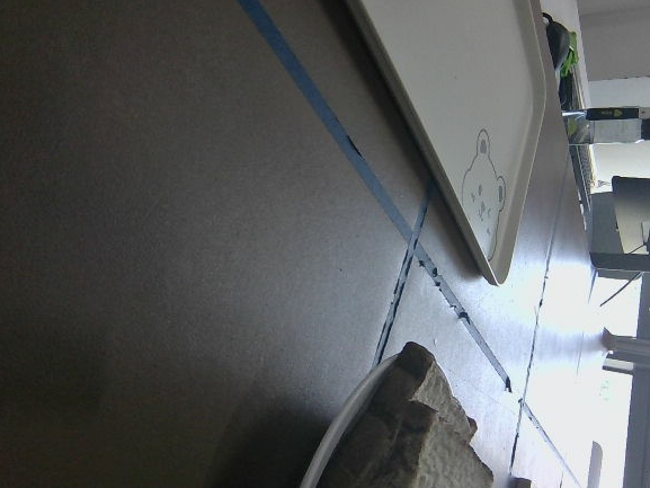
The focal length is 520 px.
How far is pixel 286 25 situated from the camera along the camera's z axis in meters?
0.231

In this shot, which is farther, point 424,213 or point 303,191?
point 424,213

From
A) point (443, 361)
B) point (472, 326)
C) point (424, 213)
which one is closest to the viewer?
point (424, 213)

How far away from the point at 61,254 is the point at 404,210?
8.89 inches

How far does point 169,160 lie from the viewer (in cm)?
18.5

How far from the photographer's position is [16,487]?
0.150m

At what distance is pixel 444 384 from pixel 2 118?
0.225m

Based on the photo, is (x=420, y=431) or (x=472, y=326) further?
(x=472, y=326)

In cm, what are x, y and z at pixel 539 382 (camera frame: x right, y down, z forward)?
(28.8, 18.7, 70.0)

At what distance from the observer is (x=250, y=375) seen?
0.227 metres

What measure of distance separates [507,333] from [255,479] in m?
0.397

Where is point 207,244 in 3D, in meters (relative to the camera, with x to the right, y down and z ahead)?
(-0.045, 0.000, 0.202)

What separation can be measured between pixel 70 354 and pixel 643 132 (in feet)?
3.434

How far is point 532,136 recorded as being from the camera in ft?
1.884

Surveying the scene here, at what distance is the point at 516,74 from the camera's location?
52.2 cm

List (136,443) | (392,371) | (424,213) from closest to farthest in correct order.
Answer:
(136,443), (392,371), (424,213)

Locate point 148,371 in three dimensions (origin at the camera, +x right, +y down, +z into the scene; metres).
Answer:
(-0.061, 0.044, 0.184)

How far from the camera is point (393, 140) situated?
0.320 metres

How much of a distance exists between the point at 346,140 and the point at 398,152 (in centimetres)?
6.0

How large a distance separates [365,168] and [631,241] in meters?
1.186

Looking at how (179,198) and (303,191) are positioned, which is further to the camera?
(303,191)

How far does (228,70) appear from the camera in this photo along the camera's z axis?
0.205 m

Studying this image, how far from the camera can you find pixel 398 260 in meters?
0.335
